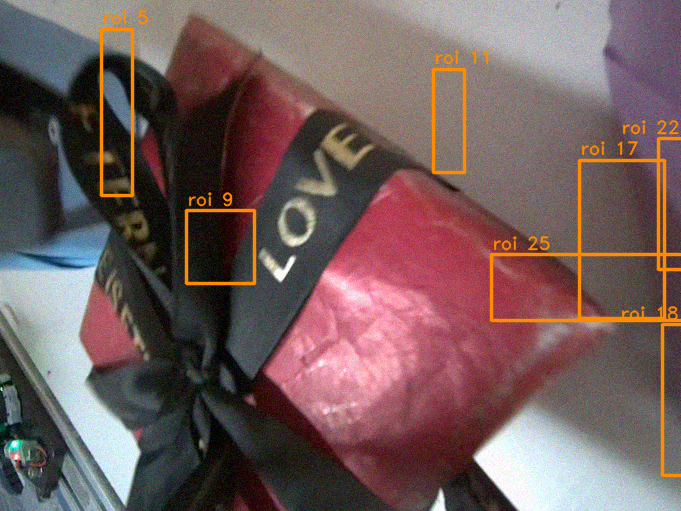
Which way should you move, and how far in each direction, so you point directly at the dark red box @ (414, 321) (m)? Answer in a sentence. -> Getting the TCP in line with the dark red box @ (414, 321) takes 0.017 metres to the right and 0.050 metres up.
